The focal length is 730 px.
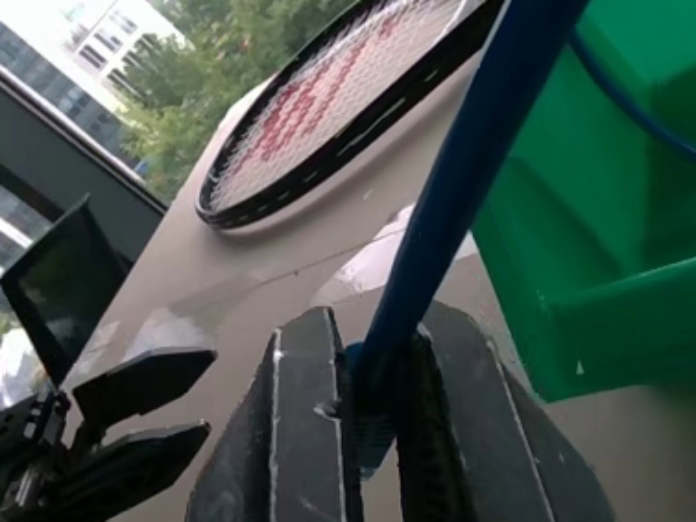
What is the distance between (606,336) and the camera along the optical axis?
7.67 inches

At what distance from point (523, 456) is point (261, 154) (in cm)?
62.5

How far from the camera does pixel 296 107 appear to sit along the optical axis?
692 millimetres

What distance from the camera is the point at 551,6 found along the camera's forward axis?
0.198 ft

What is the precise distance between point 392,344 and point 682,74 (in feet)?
0.850

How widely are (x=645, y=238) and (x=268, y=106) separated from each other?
566 mm

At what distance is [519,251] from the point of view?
201 millimetres

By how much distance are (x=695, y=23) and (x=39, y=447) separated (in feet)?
1.069

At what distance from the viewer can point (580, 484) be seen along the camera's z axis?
2.66 inches

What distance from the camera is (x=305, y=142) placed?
23.06 inches

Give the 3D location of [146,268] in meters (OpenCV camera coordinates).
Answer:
(-0.207, 0.008, 0.739)

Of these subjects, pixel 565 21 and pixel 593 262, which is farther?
pixel 593 262

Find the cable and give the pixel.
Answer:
(508,80)

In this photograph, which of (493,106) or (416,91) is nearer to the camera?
(493,106)

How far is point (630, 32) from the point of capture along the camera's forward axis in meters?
0.295

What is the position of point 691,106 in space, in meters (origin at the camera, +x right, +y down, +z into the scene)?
(0.128, -0.058, 0.281)

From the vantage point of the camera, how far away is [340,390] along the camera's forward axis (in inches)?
3.01
